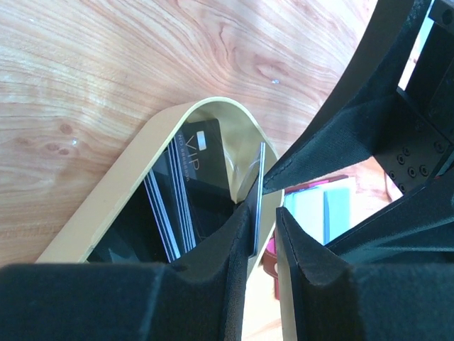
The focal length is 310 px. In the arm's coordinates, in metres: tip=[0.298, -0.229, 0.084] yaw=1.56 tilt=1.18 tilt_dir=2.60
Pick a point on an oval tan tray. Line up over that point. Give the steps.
Oval tan tray: pixel (70, 248)
Going straight down, the gripper lands at: (202, 206)
Offset right in the picture ≈ -0.069 m
Offset up in the picture ≈ -0.015 m
Picture right, in the arm's axes = (cos(yaw), sin(yaw)) = (cos(1.56), sin(1.56)) = (0.011, 1.000)
Picture up, in the arm's axes = (-sin(yaw), cos(yaw)) = (-1.000, 0.011)
Move = offset right · picture right + offset up · picture up = -0.069 · (0.011, 1.000) + (-0.015) · (-1.000, 0.011) = (0.014, -0.069) m
New position = tip + move = (0.298, -0.229) + (0.014, -0.069) = (0.312, -0.298) m
Distance to move = √(0.014² + (-0.069)²) = 0.070 m
Lined up already (within 0.02 m)? 0.070 ≥ 0.02, so no
